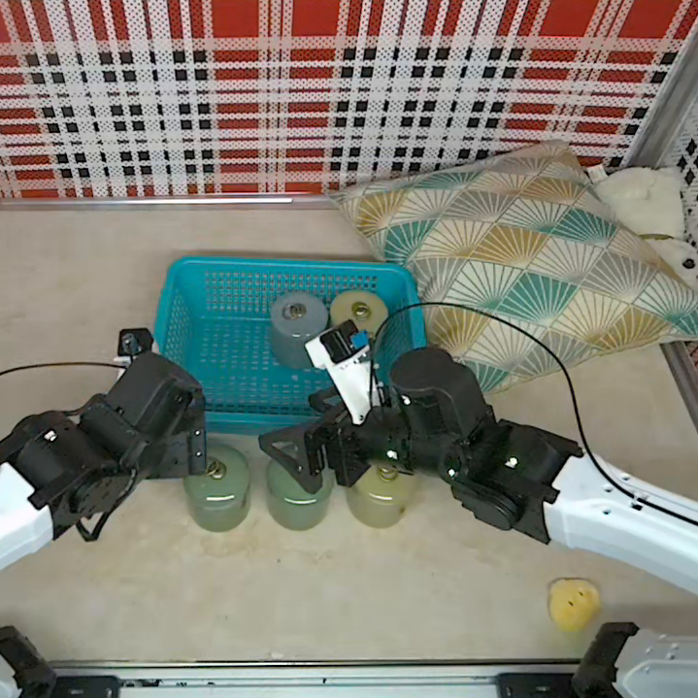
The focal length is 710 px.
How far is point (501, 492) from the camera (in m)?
0.572
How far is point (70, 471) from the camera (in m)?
0.517
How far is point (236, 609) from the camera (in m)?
0.837
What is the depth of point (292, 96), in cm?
113.6
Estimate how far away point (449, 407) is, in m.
0.576
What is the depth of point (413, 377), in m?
0.602
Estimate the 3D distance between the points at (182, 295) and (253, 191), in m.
0.337
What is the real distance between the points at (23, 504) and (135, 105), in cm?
77.6
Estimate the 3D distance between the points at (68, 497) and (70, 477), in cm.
1.4
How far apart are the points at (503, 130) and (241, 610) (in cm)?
84.4
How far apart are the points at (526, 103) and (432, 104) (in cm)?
15.0
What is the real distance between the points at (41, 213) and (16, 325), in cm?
26.0
